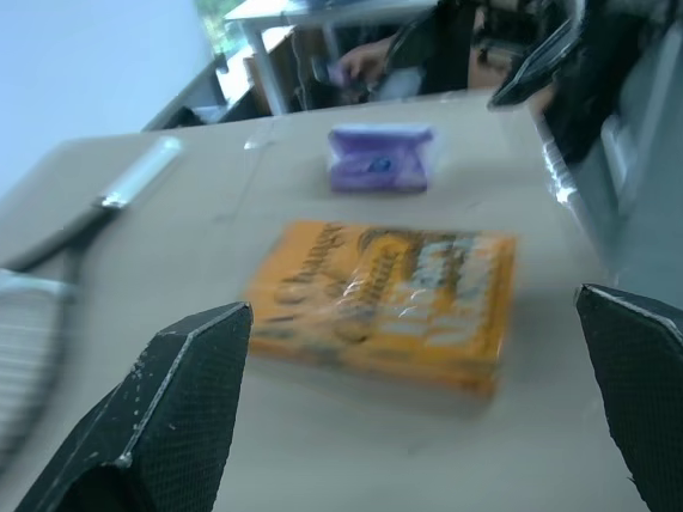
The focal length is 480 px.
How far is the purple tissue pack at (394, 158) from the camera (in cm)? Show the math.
Real span ≈ 12.2 cm
Opposite edges: (331, 158), (432, 158)
Span in the image = 432 - 331 = 101 px
Distance from the camera = focal length · real span / span in the image = 480 · 12.2 / 101 = 58.0 cm
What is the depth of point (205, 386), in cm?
7.5
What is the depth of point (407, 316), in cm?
37.8
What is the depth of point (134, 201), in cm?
62.5
